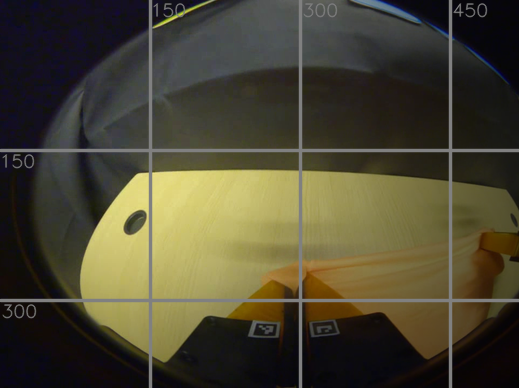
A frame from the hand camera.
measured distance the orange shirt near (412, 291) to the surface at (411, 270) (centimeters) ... 3.4
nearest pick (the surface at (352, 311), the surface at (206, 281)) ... surface at (352, 311)
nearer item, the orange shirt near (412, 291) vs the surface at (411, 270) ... orange shirt near (412, 291)
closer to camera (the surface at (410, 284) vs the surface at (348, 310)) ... surface at (348, 310)
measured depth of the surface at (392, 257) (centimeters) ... 15.3
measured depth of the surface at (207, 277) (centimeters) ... 19.0
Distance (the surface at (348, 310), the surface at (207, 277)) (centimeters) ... 17.3
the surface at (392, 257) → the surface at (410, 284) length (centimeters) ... 5.3
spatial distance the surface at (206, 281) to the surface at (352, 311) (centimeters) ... 17.5
